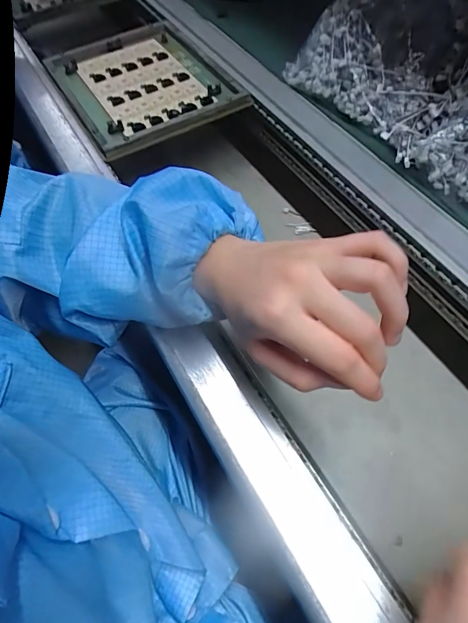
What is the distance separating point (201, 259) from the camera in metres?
0.277

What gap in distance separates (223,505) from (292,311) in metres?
0.341

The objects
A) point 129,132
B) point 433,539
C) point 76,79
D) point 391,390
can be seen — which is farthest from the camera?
point 76,79

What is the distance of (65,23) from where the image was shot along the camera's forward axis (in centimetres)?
91.3

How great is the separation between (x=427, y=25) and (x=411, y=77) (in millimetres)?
90

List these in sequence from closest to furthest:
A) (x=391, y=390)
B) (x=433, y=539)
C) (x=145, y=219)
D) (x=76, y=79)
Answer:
(x=145, y=219)
(x=433, y=539)
(x=391, y=390)
(x=76, y=79)

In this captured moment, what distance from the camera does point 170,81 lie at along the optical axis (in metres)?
0.536

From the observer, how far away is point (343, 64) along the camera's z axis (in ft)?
1.546

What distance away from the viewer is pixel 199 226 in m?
0.272

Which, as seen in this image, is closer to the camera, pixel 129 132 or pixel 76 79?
pixel 129 132

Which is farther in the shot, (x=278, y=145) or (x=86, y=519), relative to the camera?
(x=278, y=145)

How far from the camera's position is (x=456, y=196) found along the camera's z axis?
40.7cm

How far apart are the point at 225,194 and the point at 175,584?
36.5 centimetres

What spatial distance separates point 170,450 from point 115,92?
1.538ft

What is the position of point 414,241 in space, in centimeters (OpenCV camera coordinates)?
(17.5, -6.8, 38.7)

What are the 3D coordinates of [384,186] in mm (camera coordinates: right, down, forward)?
(160, -134, 423)

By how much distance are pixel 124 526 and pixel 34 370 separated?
140mm

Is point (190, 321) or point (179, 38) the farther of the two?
point (179, 38)

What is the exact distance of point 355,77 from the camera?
1.541 ft

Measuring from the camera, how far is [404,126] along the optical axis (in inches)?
17.11

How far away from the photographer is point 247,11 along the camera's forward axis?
0.637 m

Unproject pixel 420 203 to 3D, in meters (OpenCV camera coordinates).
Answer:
(0.191, -0.111, 0.407)

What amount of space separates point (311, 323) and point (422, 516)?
27.0cm
